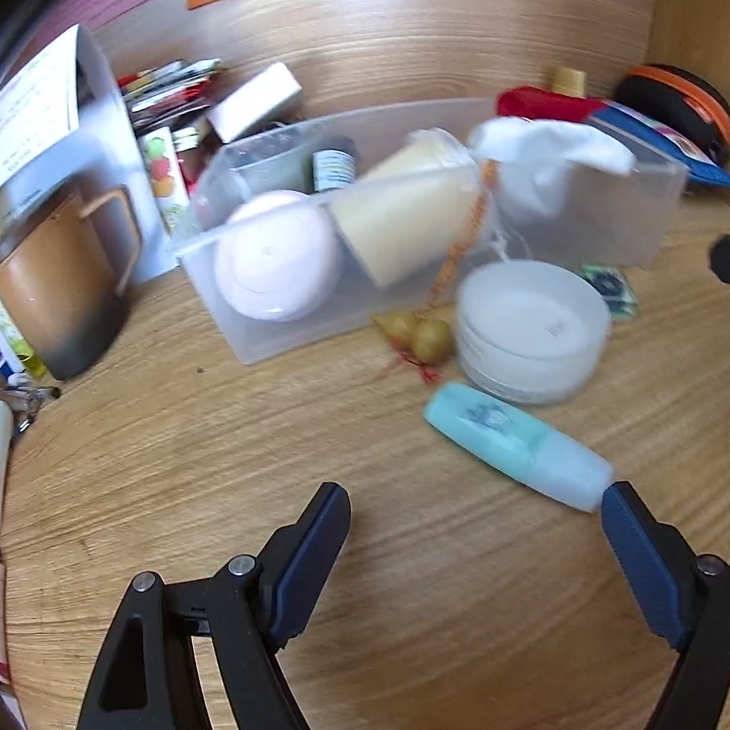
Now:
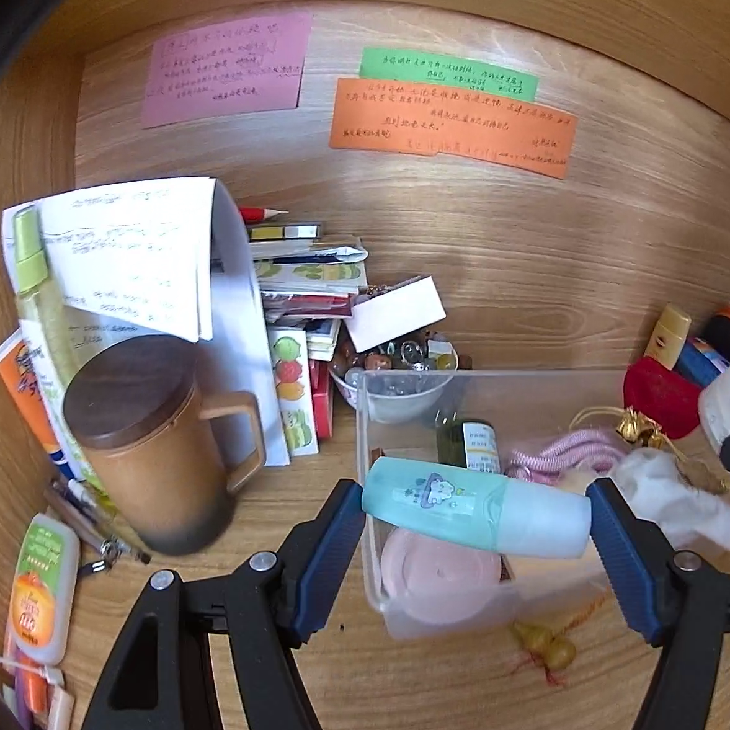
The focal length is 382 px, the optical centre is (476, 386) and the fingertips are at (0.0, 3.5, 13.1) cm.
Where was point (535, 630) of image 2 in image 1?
[396, 314]
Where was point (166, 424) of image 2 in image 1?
[49, 219]
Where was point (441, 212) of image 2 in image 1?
[295, 24]
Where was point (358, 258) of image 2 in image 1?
[217, 67]
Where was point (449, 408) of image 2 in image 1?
[308, 153]
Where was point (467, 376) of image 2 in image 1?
[321, 122]
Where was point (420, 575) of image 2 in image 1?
[248, 260]
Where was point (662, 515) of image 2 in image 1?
[521, 153]
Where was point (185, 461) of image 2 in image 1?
[69, 256]
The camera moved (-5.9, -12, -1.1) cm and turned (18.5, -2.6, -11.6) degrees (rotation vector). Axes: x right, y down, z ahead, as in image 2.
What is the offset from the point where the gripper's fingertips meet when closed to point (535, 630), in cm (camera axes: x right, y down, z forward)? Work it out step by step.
Match in image 1: (396, 314)
Lens distortion: too large to triangulate
Depth ≈ 18.2 cm
Right of the camera ≈ 3.3 cm
Down from the camera ≈ 13.8 cm
Offset = (right, down, depth) - fingertips = (3.3, 13.8, 18.2) - (0.0, 3.5, 13.1) = (3.3, 10.3, 5.1) cm
If I closed now, would that point be between the fingertips? no
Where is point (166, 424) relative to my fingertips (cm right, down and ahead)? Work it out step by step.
Match in image 1: (49, 219)
Lens distortion: too large to triangulate
Depth ≈ 13.7 cm
Right of the camera ≈ -14.8 cm
Down from the camera ≈ 1.8 cm
Offset = (right, down, depth) - fingertips = (-14.8, 1.8, 13.7) - (0.0, 3.5, 13.1) = (-14.8, -1.7, 0.6) cm
If I closed now, would that point be between the fingertips? no
